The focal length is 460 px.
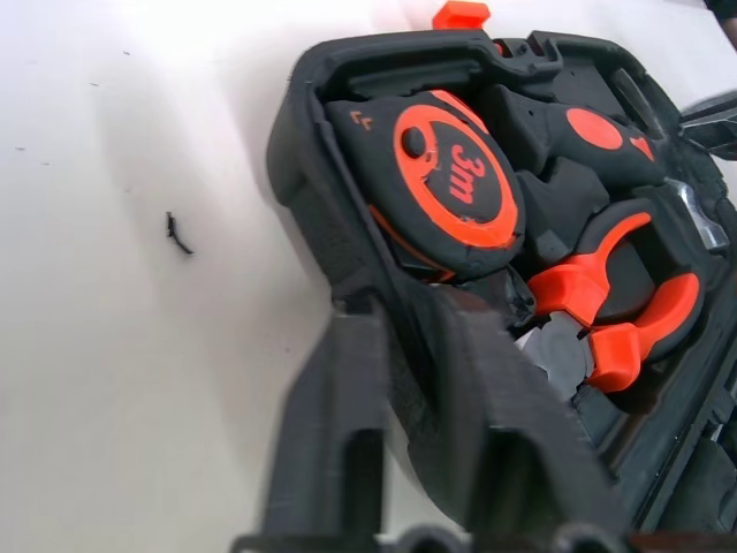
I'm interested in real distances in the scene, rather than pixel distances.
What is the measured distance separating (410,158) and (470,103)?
0.206ft

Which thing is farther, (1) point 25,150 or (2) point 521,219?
(2) point 521,219

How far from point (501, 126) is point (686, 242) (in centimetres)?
8.8

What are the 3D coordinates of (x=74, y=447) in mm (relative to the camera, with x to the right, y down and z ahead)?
(-56, 33, 87)

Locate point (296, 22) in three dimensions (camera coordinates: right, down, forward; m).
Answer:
(-0.024, -0.087, 0.155)

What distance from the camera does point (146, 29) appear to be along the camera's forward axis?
0.408 feet

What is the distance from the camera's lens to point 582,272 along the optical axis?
13.8cm

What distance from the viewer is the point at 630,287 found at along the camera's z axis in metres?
0.160

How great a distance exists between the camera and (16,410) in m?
0.085

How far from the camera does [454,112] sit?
5.32 inches

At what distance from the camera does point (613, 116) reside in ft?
0.663

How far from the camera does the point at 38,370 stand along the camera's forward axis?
0.089m

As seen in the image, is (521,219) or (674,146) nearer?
(521,219)

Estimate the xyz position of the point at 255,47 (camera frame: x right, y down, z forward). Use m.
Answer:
(-0.035, -0.073, 0.142)

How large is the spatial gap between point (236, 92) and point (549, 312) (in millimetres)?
112

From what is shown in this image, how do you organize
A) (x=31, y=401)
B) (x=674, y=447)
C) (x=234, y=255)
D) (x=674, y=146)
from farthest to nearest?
1. (x=674, y=146)
2. (x=674, y=447)
3. (x=234, y=255)
4. (x=31, y=401)

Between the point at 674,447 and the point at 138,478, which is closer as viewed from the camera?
the point at 138,478

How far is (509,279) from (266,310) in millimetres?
67

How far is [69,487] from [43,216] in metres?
0.057

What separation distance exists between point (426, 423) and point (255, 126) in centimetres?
9.5

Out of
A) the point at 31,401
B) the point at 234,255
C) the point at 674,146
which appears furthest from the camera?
the point at 674,146

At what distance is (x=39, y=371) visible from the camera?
0.089m

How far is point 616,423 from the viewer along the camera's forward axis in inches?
5.53
